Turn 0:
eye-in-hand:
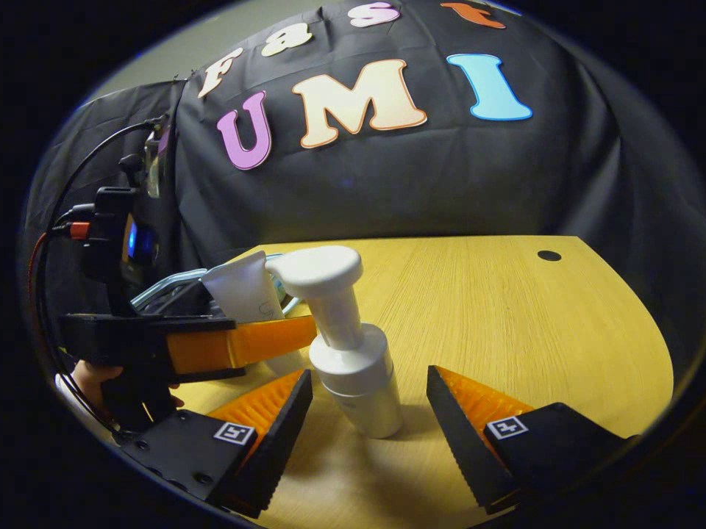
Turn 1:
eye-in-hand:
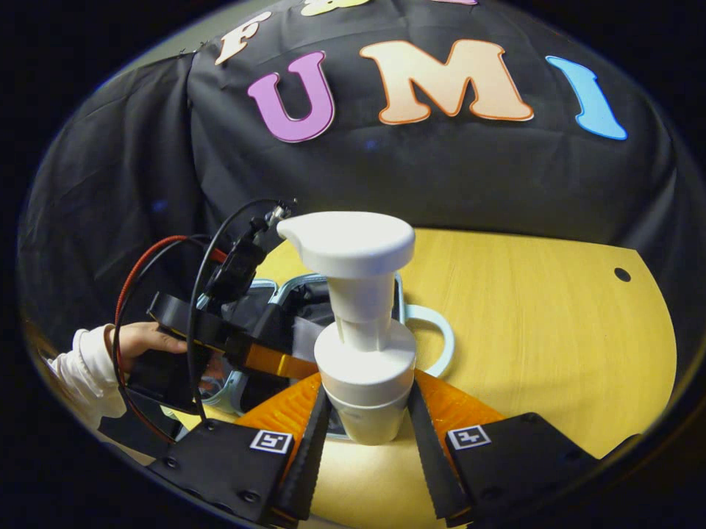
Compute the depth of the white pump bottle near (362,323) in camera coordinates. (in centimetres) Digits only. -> 8.1
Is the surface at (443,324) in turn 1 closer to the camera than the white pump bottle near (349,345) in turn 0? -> Nope
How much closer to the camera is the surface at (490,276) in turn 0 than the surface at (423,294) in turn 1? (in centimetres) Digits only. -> 6.7
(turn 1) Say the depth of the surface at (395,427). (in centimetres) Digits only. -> 12.5
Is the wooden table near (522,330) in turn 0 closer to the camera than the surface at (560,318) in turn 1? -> Yep
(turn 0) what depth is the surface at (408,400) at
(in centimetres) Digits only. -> 19.1
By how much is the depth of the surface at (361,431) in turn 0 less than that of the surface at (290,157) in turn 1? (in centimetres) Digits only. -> 44.8
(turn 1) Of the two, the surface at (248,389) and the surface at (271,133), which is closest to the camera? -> surface at (248,389)
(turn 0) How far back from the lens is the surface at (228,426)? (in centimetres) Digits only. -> 6.3
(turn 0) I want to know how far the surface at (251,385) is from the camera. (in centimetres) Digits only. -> 24.6
